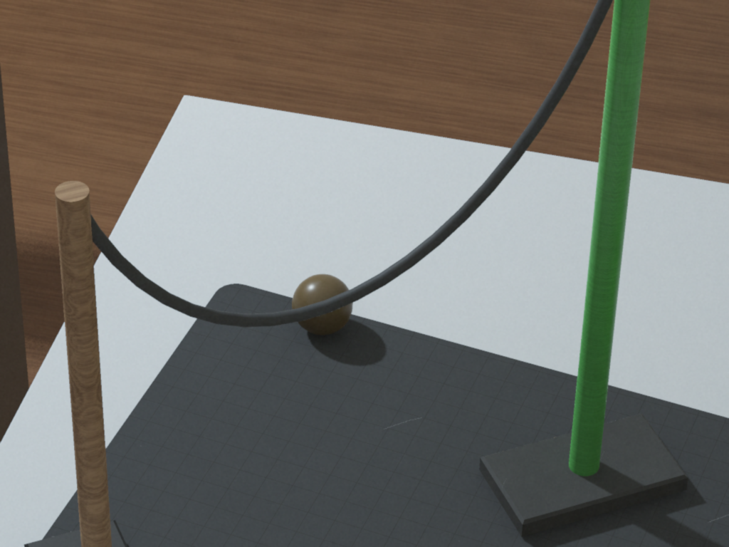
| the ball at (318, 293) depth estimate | 1.74 m |
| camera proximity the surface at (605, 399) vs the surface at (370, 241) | the surface at (605, 399) |
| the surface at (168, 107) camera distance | 3.06 m |
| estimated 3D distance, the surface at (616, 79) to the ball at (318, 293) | 0.37 m |
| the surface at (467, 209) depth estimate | 1.46 m |
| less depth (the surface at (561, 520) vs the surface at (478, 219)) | the surface at (561, 520) |
